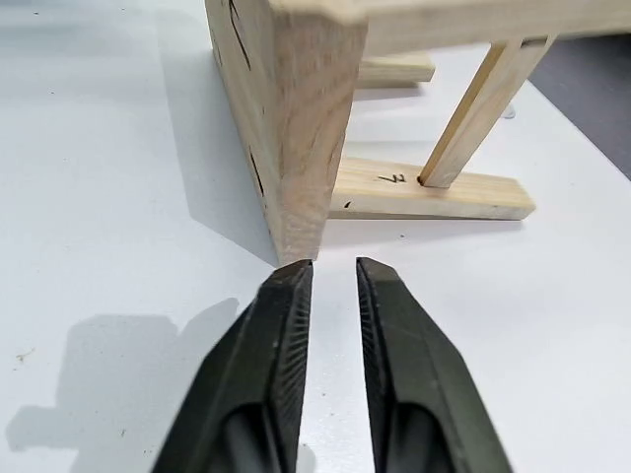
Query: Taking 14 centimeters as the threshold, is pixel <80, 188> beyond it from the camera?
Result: Yep.
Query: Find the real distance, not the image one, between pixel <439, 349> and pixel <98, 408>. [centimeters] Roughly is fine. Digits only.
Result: 16
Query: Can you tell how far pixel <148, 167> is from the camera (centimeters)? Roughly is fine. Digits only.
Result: 21
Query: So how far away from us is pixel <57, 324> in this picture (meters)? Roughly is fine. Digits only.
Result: 0.15
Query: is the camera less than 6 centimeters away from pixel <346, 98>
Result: Nope.
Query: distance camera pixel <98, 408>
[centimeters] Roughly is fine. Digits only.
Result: 14
